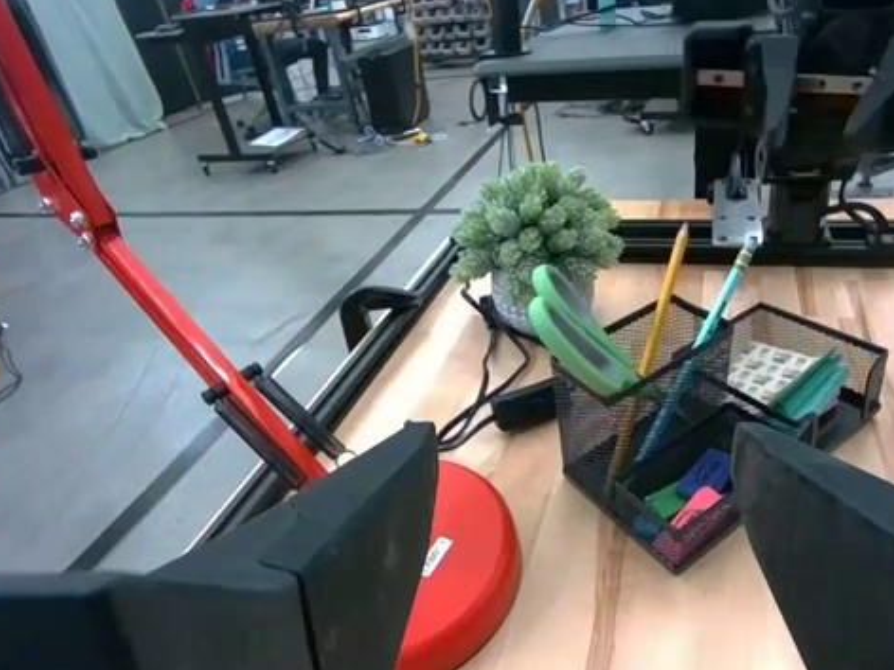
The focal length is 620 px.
Operator: If I tell a helper to swap the scissors at pixel [571, 334] with the patterned block at pixel [766, 370], in which direction would they carry the patterned block at pixel [766, 370] across the image, left or right?
Robot: left
Operator: In the OpenGL convention, where the camera looks down the negative z axis, which object has a z value nearer to zero, the scissors at pixel [571, 334] or the patterned block at pixel [766, 370]?
Robot: the scissors
